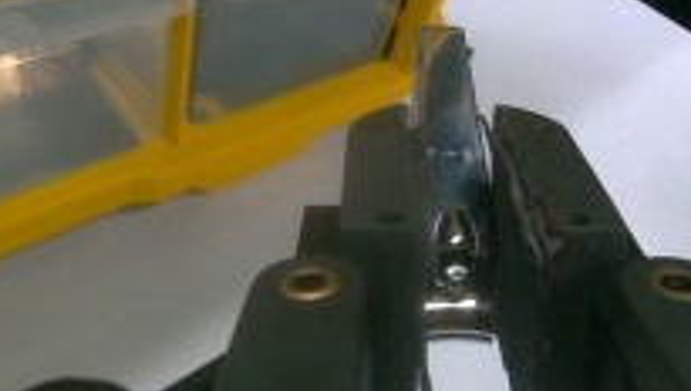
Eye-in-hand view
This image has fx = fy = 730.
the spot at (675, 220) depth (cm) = 35.5
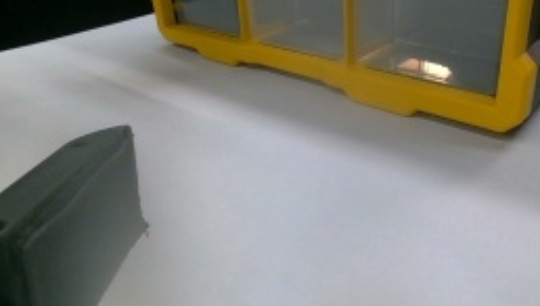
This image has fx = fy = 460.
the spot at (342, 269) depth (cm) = 20.6
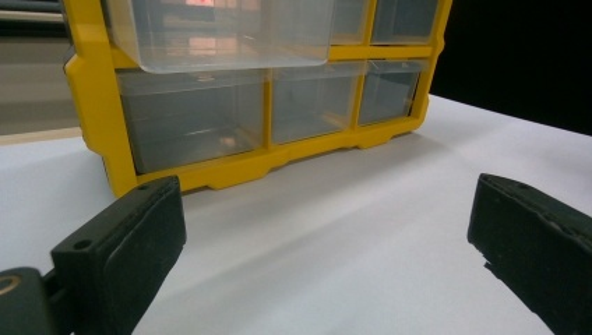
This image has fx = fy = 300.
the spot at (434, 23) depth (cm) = 37.3
